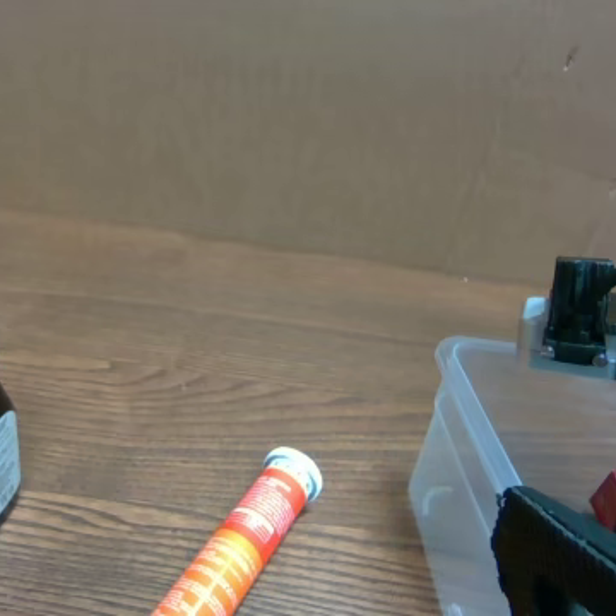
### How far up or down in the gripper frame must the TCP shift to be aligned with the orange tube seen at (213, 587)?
down: 130 mm

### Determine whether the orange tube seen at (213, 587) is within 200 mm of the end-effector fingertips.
yes

